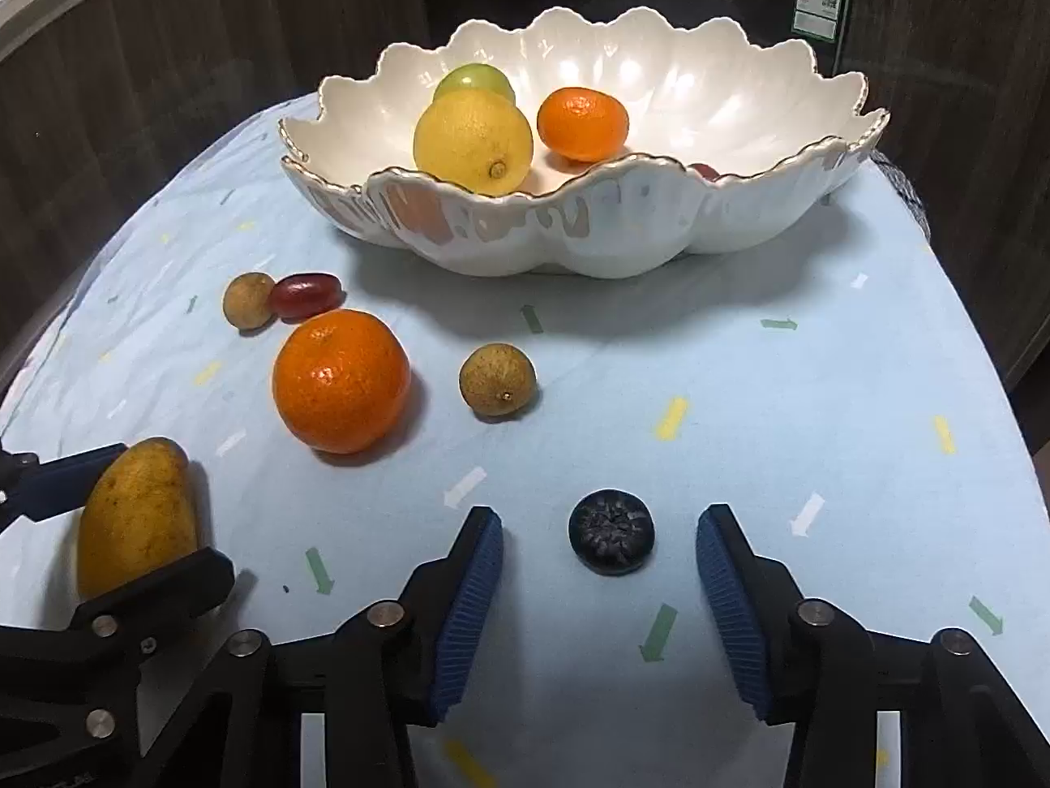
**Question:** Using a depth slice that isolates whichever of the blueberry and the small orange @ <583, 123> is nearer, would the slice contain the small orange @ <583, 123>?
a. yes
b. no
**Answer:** b. no

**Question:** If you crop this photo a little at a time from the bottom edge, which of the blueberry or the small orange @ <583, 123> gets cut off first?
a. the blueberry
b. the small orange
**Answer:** a. the blueberry

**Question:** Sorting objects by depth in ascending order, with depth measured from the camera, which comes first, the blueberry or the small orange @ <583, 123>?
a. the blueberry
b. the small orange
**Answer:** a. the blueberry

